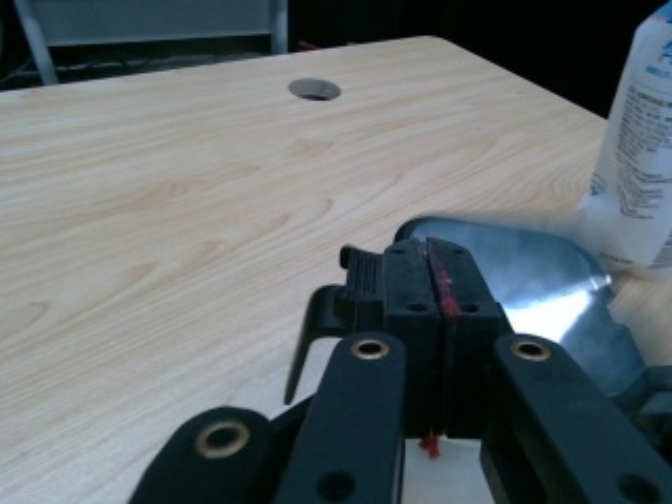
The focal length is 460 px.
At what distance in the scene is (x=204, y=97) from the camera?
39.9 centimetres

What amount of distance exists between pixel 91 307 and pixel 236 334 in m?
0.071

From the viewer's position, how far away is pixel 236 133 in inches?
14.18

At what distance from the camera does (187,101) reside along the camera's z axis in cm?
39.0

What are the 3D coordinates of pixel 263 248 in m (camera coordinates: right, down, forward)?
(-0.041, -0.002, 0.269)

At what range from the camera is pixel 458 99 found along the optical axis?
1.480ft

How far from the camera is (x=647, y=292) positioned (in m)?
0.267

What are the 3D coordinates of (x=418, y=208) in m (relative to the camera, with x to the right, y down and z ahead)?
(0.058, -0.030, 0.311)

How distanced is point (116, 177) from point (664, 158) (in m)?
0.319

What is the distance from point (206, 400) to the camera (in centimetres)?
19.9

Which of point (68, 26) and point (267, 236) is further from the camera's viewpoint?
point (68, 26)

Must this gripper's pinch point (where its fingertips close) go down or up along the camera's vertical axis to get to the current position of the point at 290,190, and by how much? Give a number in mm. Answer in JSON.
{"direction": "up", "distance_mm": 50}

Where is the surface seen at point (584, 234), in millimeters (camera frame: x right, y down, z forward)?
(159, -11, 276)

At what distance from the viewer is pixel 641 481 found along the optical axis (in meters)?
0.044

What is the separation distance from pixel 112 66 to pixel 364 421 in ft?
5.627

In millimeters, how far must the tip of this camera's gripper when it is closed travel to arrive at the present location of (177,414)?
132

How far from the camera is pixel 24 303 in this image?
22.9cm

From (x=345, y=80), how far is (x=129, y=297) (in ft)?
1.025

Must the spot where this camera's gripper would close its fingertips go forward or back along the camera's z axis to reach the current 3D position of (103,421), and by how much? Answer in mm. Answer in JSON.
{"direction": "forward", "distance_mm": 77}

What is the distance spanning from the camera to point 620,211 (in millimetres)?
243

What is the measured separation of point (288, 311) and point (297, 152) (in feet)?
0.505

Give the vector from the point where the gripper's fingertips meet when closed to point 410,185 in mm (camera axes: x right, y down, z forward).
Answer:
(35, -56, 218)

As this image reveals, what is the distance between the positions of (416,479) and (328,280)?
4.47 inches

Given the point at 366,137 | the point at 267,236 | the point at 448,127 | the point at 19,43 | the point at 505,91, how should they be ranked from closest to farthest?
the point at 267,236 → the point at 366,137 → the point at 448,127 → the point at 505,91 → the point at 19,43

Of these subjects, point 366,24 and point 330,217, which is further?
point 366,24

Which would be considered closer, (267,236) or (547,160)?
(267,236)

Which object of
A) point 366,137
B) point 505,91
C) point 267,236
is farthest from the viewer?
point 505,91
